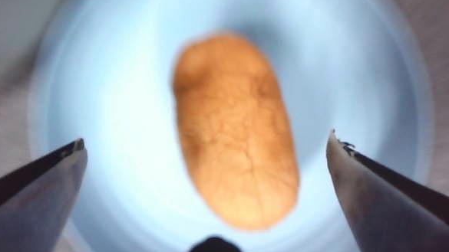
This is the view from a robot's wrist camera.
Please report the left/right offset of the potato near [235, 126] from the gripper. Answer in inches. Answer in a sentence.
To line the gripper up with the potato near [235, 126], it needs to move 0.4 in right.
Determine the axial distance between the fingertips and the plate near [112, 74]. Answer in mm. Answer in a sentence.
Moving straight along its axis, the tool tip reaches the level of the plate near [112, 74] after 83 mm.
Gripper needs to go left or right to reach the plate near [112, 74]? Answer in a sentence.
To reach the plate near [112, 74], the hand has to go left.
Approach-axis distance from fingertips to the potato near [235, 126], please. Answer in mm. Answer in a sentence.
The gripper's remaining advance to be level with the potato near [235, 126] is 18 mm.
